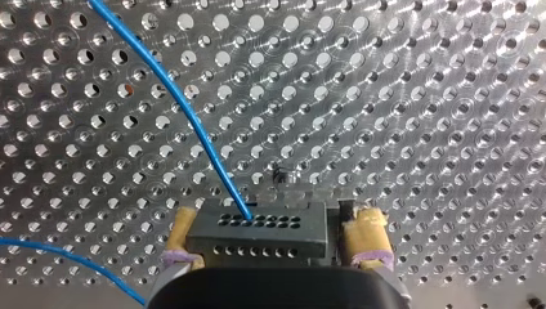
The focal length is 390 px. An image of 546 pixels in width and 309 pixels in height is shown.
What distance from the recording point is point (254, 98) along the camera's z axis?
24.3 centimetres

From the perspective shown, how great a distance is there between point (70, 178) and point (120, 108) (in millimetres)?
64

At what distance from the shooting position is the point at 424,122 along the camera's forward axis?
0.833ft

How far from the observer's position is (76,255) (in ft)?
0.938

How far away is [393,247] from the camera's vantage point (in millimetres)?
298

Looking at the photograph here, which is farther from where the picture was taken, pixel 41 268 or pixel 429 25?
pixel 41 268

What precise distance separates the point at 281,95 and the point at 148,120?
0.086 metres

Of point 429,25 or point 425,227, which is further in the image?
point 425,227

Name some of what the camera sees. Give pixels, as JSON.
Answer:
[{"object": "black connector", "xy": [256, 234]}, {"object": "blue cable", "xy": [192, 117]}]

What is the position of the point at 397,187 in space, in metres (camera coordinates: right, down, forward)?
(0.087, 0.015, 0.274)

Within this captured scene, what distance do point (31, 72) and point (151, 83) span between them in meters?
0.070

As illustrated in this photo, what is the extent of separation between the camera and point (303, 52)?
231 mm

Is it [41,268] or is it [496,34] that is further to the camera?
[41,268]

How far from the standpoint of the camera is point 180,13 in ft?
0.721

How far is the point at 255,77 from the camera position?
0.778ft

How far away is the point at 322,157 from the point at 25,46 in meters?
0.192

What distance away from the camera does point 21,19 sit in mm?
218

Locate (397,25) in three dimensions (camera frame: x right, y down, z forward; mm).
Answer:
(71, -81, 226)
